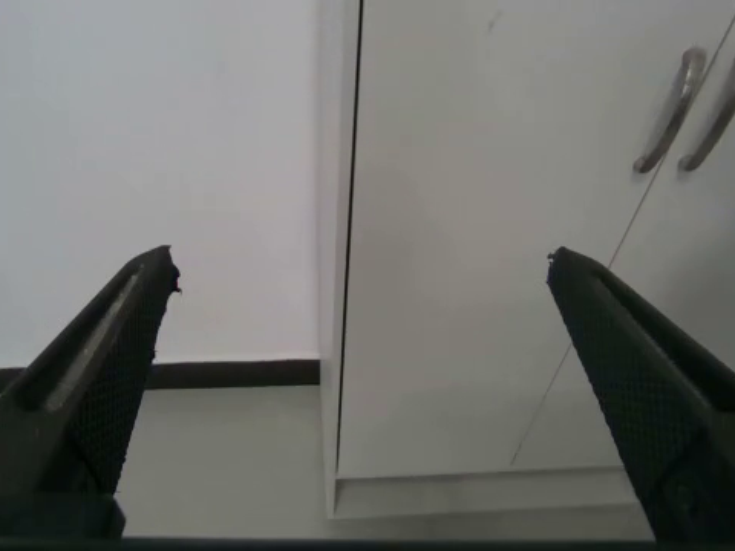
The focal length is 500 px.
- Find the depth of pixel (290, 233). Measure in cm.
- I'd estimate 67.6 centimeters.
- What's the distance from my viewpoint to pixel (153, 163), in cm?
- 59.0 centimeters or so.
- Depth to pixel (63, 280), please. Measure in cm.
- Roughly 67.3 centimeters from the viewpoint.
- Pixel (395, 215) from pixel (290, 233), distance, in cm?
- Straight line: 32.7 centimeters.
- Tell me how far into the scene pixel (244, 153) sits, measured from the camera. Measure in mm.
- It's about 599 millimeters away.
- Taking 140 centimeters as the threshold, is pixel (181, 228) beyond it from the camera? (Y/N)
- N.
